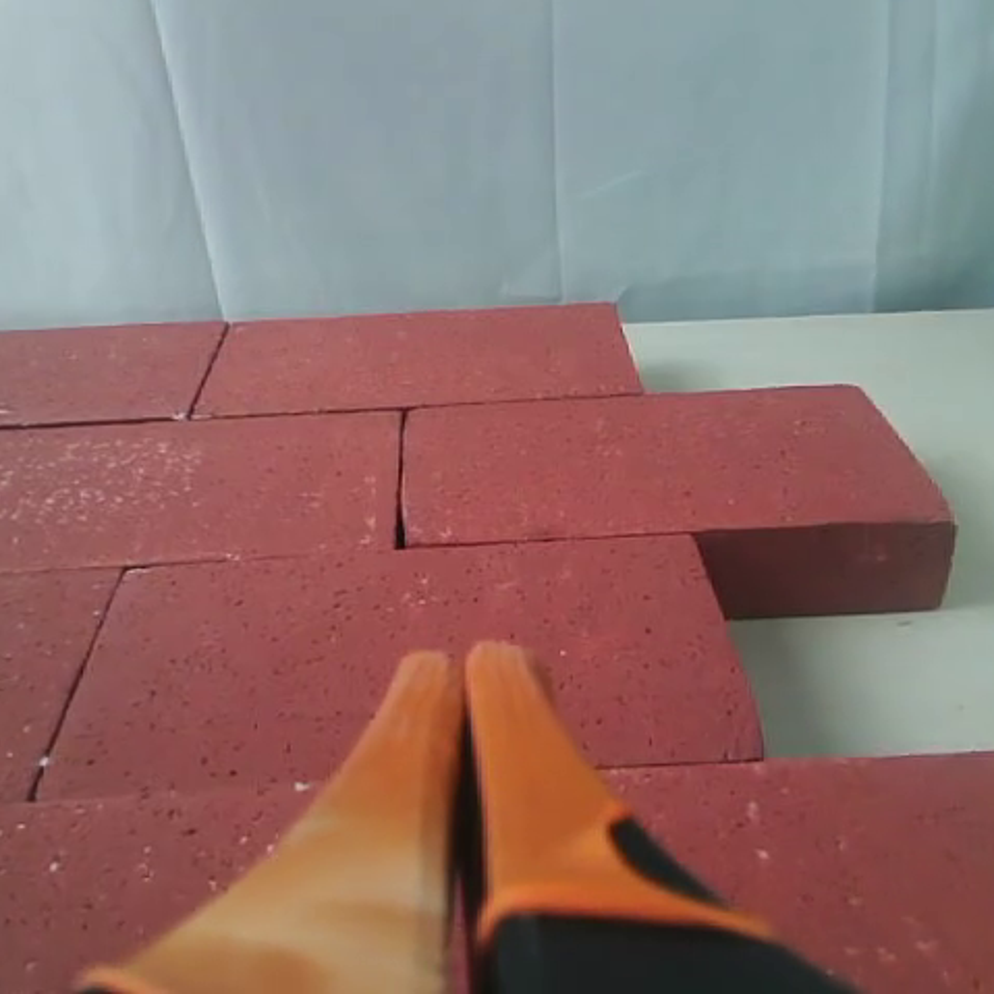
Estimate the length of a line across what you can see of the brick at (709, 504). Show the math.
Physical span ~ 23.2 cm
Edge pixels: (406, 519), (940, 494)
Span in pixels = sqrt((940 - 406)**2 + (519 - 494)**2) = 535 px
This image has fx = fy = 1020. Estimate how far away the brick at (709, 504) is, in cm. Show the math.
Distance = focal length * physical span / span in pixels = 1020 * 23.2 / 535 = 44.2 cm
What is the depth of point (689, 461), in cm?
47.5
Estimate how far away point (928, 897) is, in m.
0.287
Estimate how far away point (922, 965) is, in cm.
27.1
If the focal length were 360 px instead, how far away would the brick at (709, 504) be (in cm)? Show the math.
Distance = focal length * physical span / span in pixels = 360 * 23.2 / 535 = 15.6 cm
